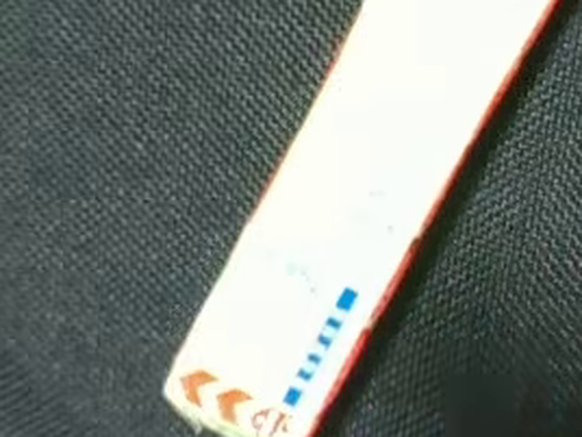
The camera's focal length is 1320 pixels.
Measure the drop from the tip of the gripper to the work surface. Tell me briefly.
I'd estimate 0.140 metres.
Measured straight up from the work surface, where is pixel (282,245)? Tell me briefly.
It's 0.017 metres up.
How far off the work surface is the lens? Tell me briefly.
The camera is at 0.251 metres.
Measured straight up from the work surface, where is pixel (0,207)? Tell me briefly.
It's 0.000 metres up.
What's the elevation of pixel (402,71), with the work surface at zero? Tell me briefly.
Its height is 0.017 metres.
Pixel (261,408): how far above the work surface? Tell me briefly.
It's 0.016 metres up.
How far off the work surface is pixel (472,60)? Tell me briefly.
It's 0.016 metres up.
